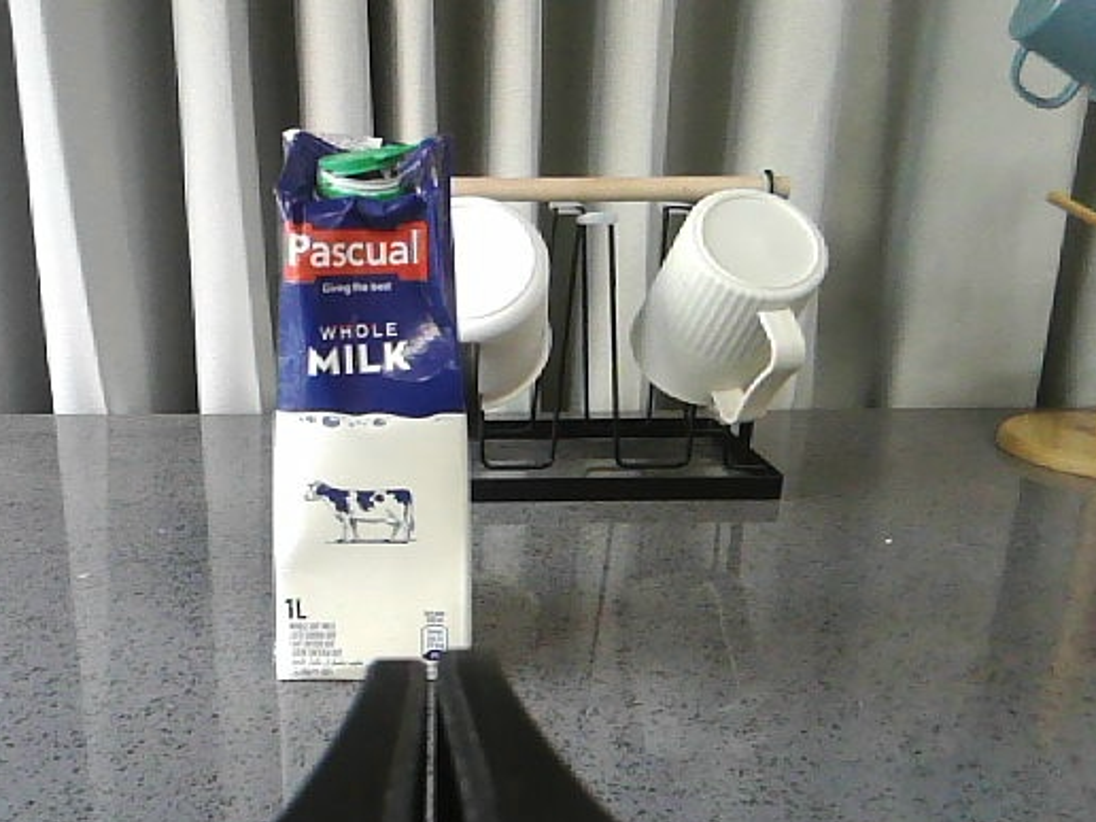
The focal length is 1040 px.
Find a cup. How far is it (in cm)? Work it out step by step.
Position in the image: (716, 338)
Endpoints: (688, 401), (788, 202)
Size in the image = sqrt((788 - 688)^2 + (401 - 202)^2) = 223 px
True size: about 11.8 cm
Depth = focal length * true size / size in the image = 1040 * 11.8 / 223 = 55.0 cm
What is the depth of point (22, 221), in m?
0.758
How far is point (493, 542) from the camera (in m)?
0.532
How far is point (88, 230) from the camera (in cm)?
71.2
